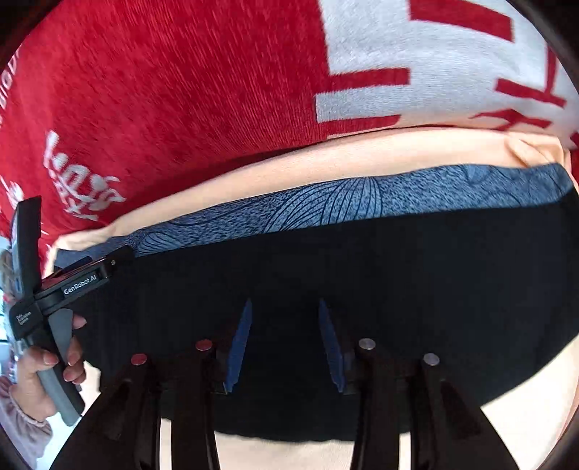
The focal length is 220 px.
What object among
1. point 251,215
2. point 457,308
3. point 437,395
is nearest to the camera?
point 437,395

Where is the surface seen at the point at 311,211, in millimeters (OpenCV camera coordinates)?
(18, -25, 160)

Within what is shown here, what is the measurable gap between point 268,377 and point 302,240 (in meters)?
0.100

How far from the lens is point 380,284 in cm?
13.3

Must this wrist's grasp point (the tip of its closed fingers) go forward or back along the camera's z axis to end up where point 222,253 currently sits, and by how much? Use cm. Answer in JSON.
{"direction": "forward", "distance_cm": 4.7}

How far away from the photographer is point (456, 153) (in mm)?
131

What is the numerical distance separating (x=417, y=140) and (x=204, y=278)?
8.02 inches

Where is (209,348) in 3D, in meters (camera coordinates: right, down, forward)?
(-0.031, 0.041, 0.080)

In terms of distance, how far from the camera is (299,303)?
5.75 inches

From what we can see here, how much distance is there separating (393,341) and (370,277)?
44 millimetres

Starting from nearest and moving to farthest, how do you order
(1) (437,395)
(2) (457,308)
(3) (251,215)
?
(1) (437,395), (2) (457,308), (3) (251,215)

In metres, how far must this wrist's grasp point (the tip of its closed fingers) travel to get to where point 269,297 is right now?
0.027

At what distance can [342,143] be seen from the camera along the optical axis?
0.512 ft

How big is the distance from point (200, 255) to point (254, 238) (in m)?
0.053

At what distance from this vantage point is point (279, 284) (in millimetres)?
154

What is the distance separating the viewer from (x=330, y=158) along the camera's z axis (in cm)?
15.9

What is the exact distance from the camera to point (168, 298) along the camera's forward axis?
182mm

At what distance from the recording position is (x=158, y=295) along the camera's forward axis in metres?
0.187

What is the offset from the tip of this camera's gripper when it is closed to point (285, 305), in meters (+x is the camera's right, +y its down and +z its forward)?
(-0.001, 0.003, 0.019)

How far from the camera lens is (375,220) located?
14.4cm

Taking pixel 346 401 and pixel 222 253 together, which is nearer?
pixel 346 401

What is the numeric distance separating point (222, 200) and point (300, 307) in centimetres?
11.0

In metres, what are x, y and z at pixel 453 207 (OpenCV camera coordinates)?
(0.121, -0.028, 0.128)

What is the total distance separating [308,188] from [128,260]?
0.708 ft

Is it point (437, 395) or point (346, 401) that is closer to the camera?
point (437, 395)

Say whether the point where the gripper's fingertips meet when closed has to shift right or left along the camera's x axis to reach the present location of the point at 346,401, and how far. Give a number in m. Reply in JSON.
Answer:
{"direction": "right", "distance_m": 0.038}
